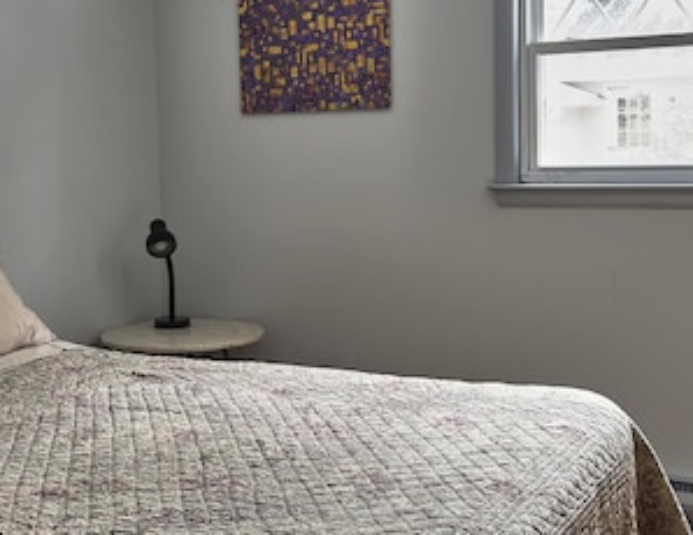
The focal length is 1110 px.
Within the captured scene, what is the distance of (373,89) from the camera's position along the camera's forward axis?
3938 mm

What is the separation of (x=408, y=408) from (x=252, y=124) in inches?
72.5

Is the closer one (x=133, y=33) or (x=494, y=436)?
(x=494, y=436)

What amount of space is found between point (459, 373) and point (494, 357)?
0.46 ft

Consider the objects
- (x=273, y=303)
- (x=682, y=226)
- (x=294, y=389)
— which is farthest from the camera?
(x=273, y=303)

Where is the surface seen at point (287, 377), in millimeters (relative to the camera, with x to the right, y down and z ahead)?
(-161, 297, 2980)

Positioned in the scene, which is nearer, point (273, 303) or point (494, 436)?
point (494, 436)

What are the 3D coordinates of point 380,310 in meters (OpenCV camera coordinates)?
(0.12, 0.16, 4.02)

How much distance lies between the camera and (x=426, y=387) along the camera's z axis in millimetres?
2839

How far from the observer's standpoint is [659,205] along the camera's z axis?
3.55 meters

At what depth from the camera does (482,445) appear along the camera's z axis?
2285 mm

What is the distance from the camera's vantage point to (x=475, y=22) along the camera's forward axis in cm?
376

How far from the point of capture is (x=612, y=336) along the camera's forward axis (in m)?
3.67

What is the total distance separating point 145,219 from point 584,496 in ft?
8.43

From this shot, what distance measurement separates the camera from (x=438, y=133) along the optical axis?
3857 millimetres

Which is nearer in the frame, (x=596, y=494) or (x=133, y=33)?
(x=596, y=494)

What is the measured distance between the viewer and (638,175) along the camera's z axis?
362 cm

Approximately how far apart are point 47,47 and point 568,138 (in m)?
1.79

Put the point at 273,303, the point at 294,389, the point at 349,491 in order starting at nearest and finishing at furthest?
the point at 349,491 → the point at 294,389 → the point at 273,303

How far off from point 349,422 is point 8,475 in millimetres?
778

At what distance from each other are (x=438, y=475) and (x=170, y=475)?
0.52m

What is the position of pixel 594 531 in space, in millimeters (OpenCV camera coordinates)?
(473, 507, 2164)

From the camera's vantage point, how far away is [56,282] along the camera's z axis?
385 centimetres
